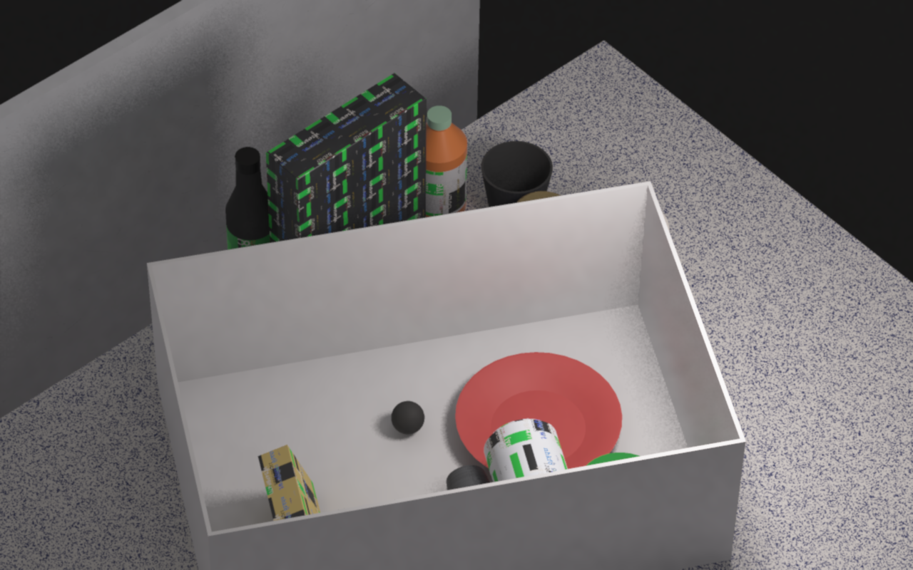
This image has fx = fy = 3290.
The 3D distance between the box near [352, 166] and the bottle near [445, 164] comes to 0.2 m.
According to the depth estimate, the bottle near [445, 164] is 4.0 m from the camera.
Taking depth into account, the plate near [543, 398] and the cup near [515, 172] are 0.3 m apart.
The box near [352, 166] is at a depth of 3.9 m.
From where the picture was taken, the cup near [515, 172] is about 4.1 m away.
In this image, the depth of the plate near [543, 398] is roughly 3.9 m.
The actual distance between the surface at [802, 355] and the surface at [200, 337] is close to 0.7 m.
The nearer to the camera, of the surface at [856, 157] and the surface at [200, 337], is the surface at [200, 337].
